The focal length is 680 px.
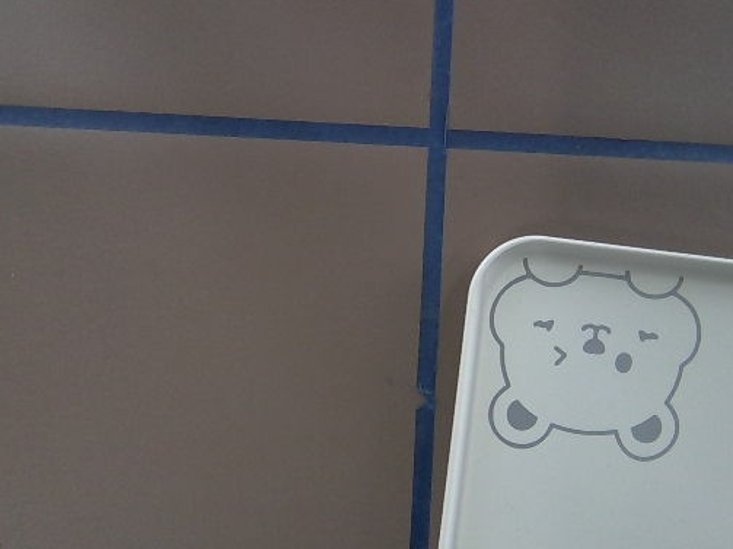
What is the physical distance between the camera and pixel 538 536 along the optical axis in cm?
35.2

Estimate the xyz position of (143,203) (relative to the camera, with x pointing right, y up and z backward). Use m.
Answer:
(-0.114, 0.037, -0.347)

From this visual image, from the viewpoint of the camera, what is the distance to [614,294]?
35.8 cm

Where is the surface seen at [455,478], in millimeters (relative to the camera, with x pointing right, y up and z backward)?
(46, -105, -347)

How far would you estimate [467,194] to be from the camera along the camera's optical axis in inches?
14.01

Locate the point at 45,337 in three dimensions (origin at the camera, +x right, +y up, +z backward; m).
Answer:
(-0.163, -0.032, -0.344)

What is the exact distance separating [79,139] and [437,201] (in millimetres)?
186

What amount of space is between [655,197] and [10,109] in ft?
1.105

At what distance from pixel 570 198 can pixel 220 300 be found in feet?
0.625

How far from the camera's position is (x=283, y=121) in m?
0.351

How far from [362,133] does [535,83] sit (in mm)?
95

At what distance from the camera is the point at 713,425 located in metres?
0.361

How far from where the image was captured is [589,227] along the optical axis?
1.178 feet

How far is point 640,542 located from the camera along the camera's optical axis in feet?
1.168

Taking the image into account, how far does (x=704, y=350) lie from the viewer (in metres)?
0.361

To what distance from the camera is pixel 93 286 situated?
13.61 inches

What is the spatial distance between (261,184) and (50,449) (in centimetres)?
17.3

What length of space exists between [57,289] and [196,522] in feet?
0.456
